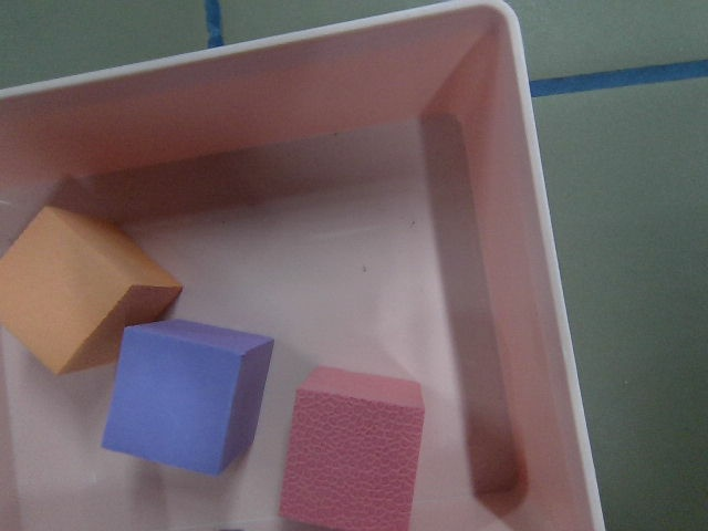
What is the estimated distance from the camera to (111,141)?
0.914ft

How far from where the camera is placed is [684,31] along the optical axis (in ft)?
0.979

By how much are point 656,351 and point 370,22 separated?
23.6cm

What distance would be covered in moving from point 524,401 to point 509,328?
0.038m

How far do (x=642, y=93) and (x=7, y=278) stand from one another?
36.2cm

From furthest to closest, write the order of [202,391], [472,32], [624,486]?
[624,486], [202,391], [472,32]

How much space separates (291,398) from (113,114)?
18.1cm

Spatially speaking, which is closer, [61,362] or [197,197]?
[61,362]

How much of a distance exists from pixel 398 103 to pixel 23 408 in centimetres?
29.3

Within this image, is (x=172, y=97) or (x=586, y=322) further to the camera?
(x=586, y=322)

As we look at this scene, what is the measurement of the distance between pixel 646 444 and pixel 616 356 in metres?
0.051

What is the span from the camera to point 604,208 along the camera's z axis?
297 millimetres

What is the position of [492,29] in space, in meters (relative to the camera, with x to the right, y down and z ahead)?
(0.058, -0.099, 0.215)

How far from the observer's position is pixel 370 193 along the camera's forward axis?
0.306 meters

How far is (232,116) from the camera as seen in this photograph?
0.271 meters

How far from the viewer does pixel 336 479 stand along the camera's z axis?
23.9cm

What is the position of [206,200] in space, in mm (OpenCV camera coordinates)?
(-92, -39, 314)

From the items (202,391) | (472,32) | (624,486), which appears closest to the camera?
(472,32)

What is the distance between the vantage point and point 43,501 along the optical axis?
312 mm

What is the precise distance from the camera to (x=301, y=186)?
31.0 centimetres

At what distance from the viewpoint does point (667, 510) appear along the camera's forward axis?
28.5 centimetres

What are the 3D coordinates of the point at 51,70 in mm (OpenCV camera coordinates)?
(-197, -126, 330)
